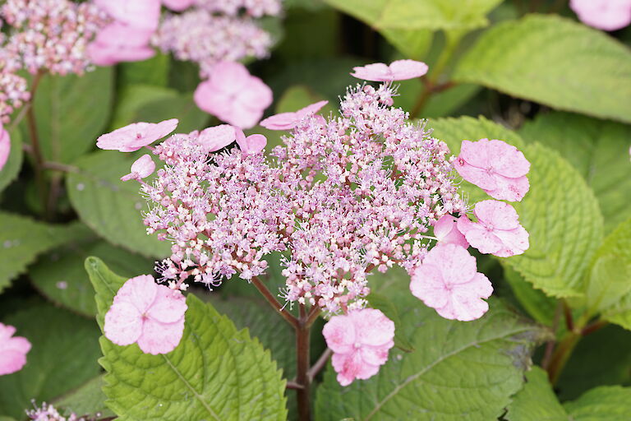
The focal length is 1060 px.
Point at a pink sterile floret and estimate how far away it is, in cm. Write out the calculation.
Position in the image: (451, 284)
Opposite edges: (423, 259), (484, 312)
Apparent size = √((484 - 423)² + (312 - 259)²) = 81 px
Physical size ≈ 2.4 cm
Distance = focal length · physical size / apparent size = 1060 · 2.4 / 81 = 31.4 cm
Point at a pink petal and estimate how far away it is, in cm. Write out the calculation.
Position in the image: (160, 336)
Opposite edges: (138, 344), (183, 328)
Apparent size = √((183 - 138)² + (344 - 328)²) = 48 px
Physical size ≈ 1.4 cm
Distance = focal length · physical size / apparent size = 1060 · 1.4 / 48 = 30.9 cm
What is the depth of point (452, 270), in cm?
31.8
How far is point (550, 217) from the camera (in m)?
0.424
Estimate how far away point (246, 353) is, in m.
0.368
